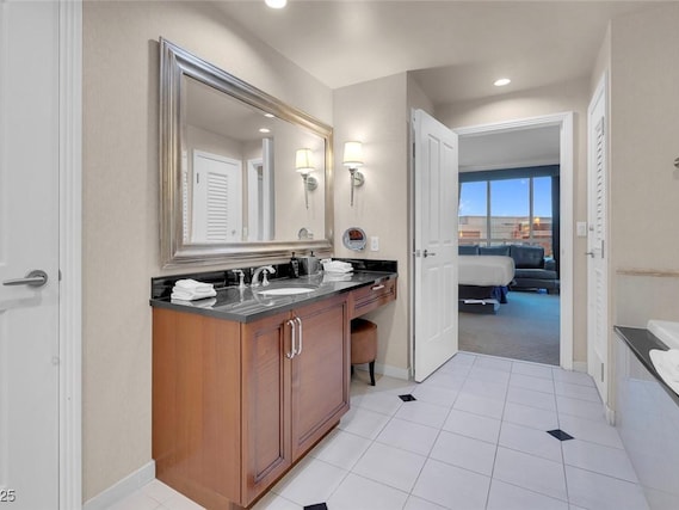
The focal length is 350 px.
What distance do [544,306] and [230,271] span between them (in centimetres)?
549

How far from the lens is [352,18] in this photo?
2128mm

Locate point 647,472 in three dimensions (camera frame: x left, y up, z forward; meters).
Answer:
(-1.30, -0.92, 1.54)

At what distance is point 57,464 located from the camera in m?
1.36

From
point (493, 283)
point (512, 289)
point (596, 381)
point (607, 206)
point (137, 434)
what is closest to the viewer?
point (137, 434)

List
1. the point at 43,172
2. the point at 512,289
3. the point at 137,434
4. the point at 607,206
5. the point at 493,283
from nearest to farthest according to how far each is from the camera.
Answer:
the point at 43,172, the point at 137,434, the point at 607,206, the point at 493,283, the point at 512,289

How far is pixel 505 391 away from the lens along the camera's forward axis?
8.74 feet

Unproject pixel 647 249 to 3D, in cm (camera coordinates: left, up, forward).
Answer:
(-177, 3, 210)

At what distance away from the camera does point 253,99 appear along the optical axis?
2.25 meters

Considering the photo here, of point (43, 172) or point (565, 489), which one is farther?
point (565, 489)

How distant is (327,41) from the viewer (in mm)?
2363

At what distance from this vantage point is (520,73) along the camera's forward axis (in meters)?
2.89

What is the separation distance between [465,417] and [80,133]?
8.33ft

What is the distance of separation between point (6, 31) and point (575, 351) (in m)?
3.99

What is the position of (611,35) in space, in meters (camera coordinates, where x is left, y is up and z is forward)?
(-1.61, 1.31, 2.16)

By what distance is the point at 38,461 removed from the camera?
1317 millimetres

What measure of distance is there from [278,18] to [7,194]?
169cm

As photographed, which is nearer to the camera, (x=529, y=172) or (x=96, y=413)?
(x=96, y=413)

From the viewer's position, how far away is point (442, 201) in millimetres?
3132

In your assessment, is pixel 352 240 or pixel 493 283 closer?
pixel 352 240

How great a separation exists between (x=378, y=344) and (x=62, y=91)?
8.48 feet

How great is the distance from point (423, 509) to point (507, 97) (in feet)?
10.8

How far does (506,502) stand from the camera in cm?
154
